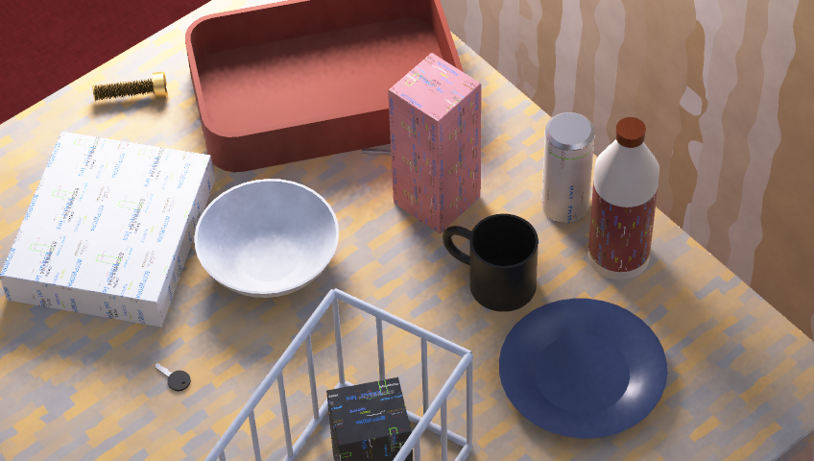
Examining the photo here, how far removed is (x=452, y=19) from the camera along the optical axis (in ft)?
9.232

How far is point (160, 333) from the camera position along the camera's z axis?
2.165m

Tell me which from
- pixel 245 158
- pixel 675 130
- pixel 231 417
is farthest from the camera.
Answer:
pixel 675 130

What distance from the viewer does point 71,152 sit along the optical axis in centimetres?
226.4

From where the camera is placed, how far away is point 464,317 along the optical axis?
7.115 ft

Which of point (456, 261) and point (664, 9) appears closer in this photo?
point (456, 261)

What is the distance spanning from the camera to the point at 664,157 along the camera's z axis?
255.0cm

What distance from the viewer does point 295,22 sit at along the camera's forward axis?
240.1cm

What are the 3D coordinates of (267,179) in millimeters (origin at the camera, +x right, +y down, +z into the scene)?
(-155, -57, 2234)

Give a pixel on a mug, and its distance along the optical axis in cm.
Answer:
(499, 260), 220.9 cm

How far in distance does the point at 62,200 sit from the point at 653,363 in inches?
26.32

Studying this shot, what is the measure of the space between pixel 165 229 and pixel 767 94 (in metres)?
0.696

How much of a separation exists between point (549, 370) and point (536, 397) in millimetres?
40

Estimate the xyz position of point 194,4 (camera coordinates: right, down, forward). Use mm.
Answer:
(-383, -407, 3637)

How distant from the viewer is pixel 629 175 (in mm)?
2066

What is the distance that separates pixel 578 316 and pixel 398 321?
0.273 metres

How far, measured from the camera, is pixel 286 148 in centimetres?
228.5

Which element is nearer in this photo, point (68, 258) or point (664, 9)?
point (68, 258)
